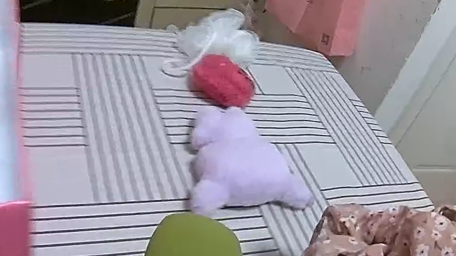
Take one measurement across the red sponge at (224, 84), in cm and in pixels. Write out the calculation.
Physical size ≈ 6.3 cm
Edges: (195, 63), (248, 102)
Size in pixels = sqrt((248 - 195)^2 + (102 - 63)^2) = 66 px
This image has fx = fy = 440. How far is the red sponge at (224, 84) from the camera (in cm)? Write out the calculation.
Depth = focal length * physical size / size in pixels = 440 * 6.3 / 66 = 42.0 cm
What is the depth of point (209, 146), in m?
0.33
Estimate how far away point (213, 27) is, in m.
0.44
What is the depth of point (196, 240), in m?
0.15
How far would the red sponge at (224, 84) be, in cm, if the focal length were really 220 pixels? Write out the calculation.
Depth = focal length * physical size / size in pixels = 220 * 6.3 / 66 = 21.0 cm
